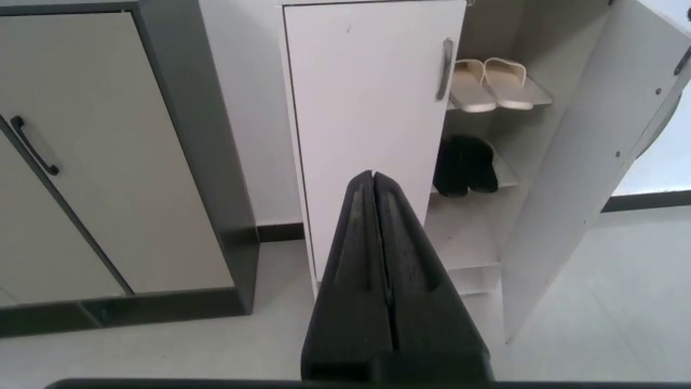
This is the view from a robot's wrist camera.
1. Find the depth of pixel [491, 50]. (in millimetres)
843 millimetres.
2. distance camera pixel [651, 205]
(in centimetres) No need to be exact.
127 centimetres.
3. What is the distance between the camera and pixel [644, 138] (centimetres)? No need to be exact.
51 centimetres.
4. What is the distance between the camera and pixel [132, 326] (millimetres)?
956 millimetres.
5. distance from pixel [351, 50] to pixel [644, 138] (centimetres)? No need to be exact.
45 centimetres.
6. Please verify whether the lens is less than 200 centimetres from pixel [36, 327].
Yes.
